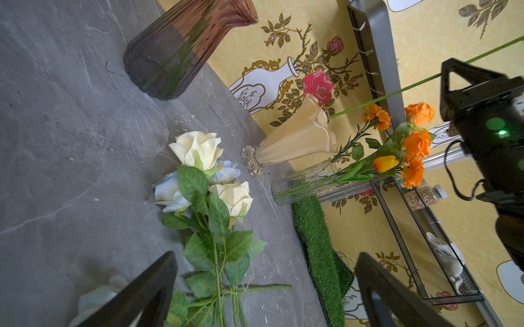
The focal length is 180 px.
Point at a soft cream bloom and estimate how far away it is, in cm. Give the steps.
Location: (233, 193)
Opposite edges: (230, 184), (233, 216)
Size in the image = sqrt((233 - 230)**2 + (216 - 184)**2) = 32 px
Physical size ~ 4.9 cm
Distance from the camera = focal length * physical size / size in the image = 180 * 4.9 / 32 = 27.6 cm
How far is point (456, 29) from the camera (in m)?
0.496
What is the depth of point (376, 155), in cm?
48.1
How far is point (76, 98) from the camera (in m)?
0.230
